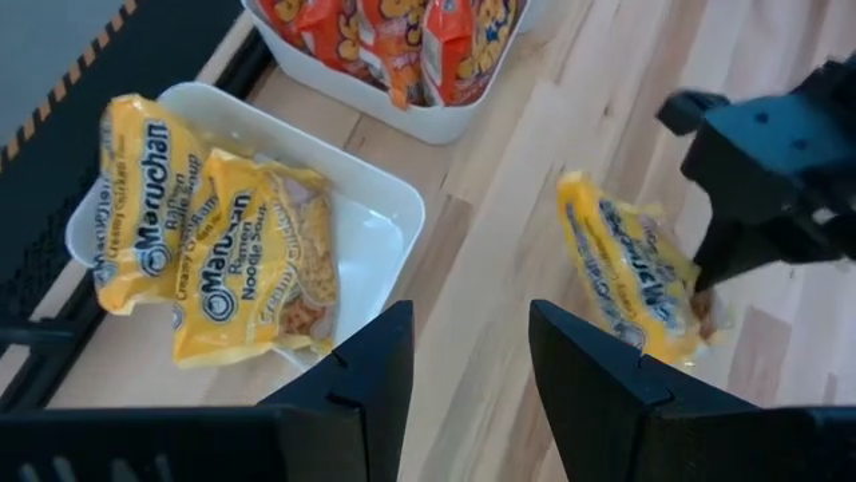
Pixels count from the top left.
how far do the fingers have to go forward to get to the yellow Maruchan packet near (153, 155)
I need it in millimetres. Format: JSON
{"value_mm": 161}
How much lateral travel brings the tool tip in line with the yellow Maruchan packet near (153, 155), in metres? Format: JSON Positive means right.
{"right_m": -0.177}
